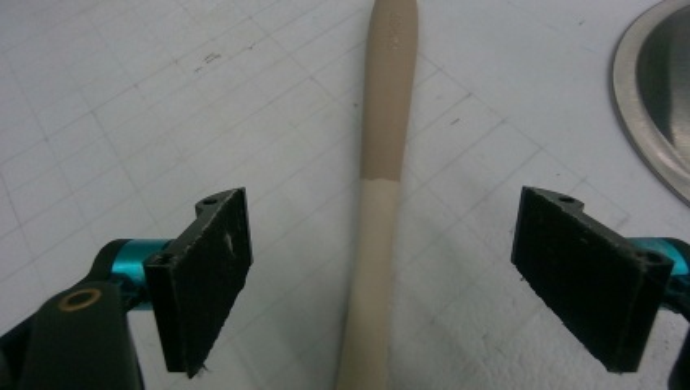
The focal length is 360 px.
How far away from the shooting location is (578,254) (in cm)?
7.4

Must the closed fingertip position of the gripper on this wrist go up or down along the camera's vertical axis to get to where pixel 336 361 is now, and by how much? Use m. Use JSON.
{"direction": "down", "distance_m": 0.050}

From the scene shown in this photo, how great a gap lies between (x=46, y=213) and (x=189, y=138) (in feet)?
0.23

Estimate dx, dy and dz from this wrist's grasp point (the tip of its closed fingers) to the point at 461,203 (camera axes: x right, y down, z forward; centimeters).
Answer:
(3.7, -0.3, 2.6)

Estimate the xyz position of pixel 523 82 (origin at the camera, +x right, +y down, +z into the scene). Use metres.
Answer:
(0.081, -0.051, 0.160)

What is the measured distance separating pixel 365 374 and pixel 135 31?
21.3 centimetres

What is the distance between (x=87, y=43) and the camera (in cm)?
19.8

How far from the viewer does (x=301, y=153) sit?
6.07 inches

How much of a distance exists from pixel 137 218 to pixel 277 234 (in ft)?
0.20

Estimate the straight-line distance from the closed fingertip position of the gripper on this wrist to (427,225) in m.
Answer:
0.03

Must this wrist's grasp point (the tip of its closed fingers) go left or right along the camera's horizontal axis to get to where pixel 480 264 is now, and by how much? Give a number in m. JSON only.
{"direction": "right", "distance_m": 0.040}

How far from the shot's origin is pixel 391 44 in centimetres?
16.2

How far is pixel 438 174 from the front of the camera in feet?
0.47

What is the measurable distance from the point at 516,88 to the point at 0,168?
0.796 ft

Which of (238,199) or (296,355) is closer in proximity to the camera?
(238,199)

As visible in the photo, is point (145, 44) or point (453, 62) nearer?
point (453, 62)

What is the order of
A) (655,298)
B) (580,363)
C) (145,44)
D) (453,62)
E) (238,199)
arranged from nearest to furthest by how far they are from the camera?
(655,298) → (238,199) → (580,363) → (453,62) → (145,44)

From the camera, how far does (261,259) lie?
0.445ft

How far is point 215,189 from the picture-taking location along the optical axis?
0.15 meters

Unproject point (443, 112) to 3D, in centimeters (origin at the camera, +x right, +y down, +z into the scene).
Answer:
(4.4, -3.6, 15.7)

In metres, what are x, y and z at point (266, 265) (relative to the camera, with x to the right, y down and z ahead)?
(-0.030, 0.027, 0.134)

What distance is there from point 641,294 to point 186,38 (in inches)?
8.54

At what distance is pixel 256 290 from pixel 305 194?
0.04 metres

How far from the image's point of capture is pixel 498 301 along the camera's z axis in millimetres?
122

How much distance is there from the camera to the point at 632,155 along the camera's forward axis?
0.14 m

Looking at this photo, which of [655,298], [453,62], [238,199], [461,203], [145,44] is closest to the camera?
[655,298]

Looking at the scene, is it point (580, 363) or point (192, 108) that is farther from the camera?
point (192, 108)
